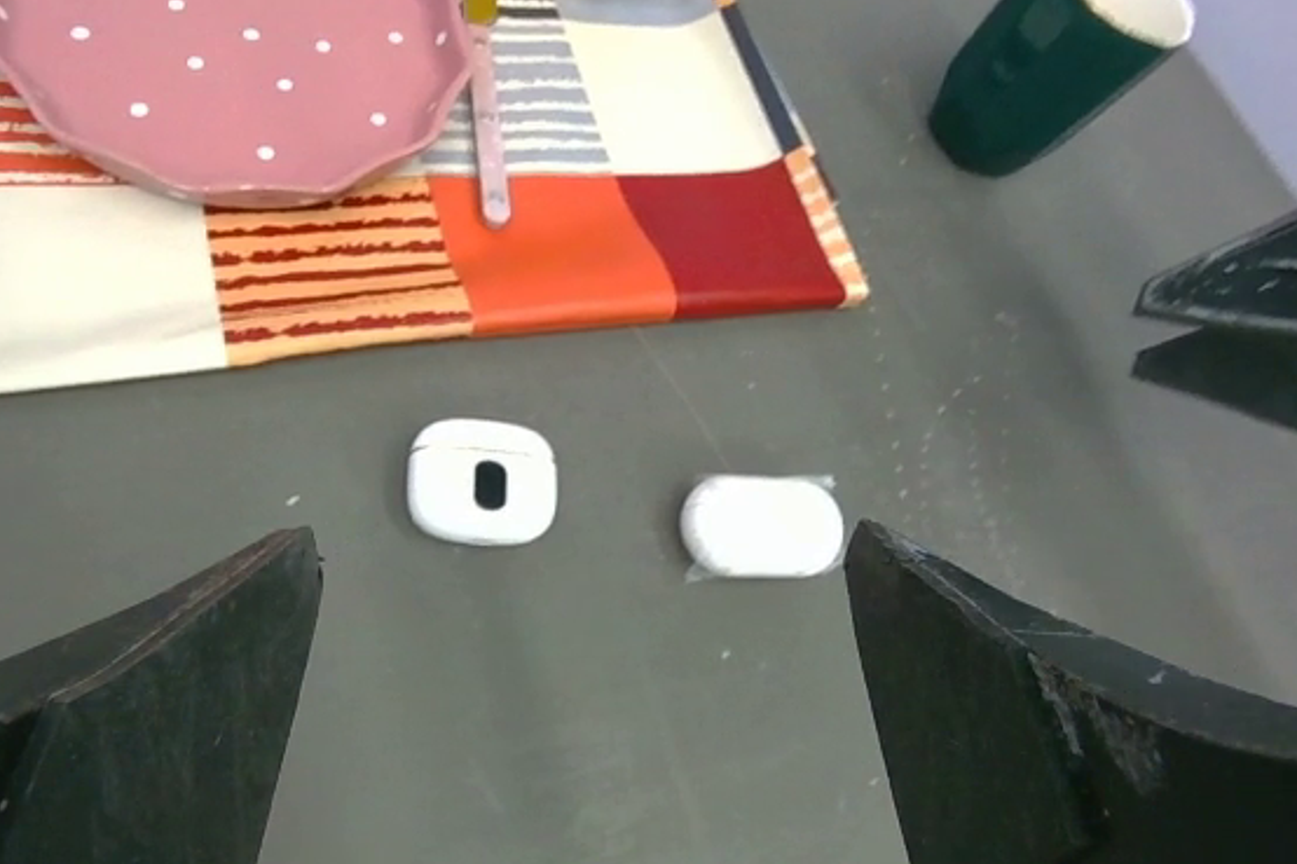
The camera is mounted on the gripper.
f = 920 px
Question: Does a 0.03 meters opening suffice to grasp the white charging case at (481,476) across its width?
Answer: No.

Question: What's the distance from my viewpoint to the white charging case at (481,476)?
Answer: About 32.1 centimeters from the camera.

